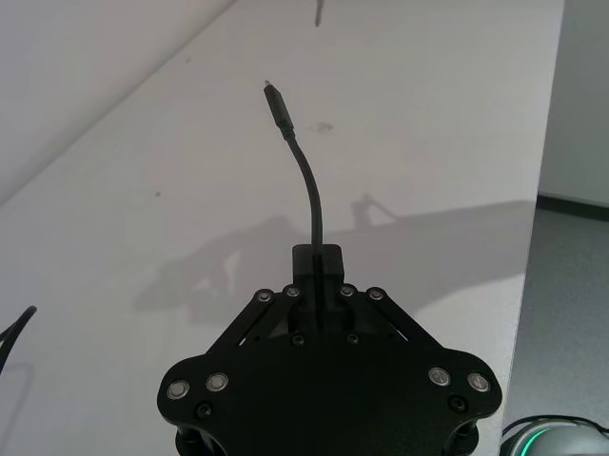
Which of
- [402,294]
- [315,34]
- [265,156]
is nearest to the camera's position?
[402,294]

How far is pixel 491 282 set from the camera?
25.8 cm

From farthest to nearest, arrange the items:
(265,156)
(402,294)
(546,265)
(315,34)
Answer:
(546,265) → (315,34) → (265,156) → (402,294)

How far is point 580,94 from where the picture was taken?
35.35 inches

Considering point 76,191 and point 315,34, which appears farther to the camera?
point 315,34

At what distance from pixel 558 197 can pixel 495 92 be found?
1023 millimetres

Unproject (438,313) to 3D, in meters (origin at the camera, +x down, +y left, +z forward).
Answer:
(0.054, -0.089, 0.251)

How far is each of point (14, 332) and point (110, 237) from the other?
0.342ft

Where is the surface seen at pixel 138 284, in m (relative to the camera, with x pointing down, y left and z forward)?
(0.043, 0.137, 0.308)

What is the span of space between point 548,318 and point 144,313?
3.643ft

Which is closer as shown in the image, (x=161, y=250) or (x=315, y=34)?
(x=161, y=250)

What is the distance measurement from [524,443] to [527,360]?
25.8 cm

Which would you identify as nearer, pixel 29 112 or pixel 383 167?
pixel 383 167

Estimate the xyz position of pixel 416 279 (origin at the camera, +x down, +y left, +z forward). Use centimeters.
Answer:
(3.4, -8.0, 26.9)

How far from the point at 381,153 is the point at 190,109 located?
0.248 m

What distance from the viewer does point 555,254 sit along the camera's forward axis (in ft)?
3.762

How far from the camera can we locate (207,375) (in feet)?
0.336

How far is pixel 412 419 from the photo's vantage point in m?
0.091

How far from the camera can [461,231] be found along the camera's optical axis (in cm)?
28.8

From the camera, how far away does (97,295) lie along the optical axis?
1.006 feet

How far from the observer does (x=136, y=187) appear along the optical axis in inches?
15.09

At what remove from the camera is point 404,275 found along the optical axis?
27.2 cm

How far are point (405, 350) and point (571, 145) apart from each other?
1185 millimetres
